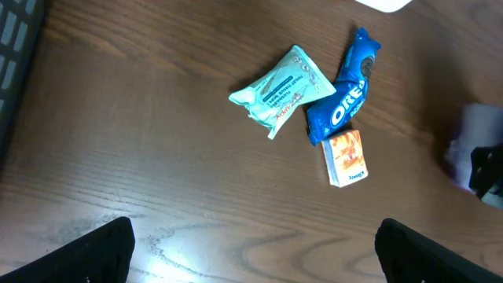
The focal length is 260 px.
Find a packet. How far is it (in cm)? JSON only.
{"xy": [294, 85], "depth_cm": 31.9}
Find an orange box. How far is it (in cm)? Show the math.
Pixel: (343, 149)
Opposite edges: (339, 135), (350, 183)
Span in pixels = √((350 - 339)² + (183 - 135)²) = 49 px
Actual span ≈ 7.2 cm
Depth = focal length · actual span / span in pixels = 260 · 7.2 / 49 = 38.2 cm
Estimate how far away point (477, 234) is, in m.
0.498
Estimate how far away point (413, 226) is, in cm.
44.7
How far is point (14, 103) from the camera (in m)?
0.266
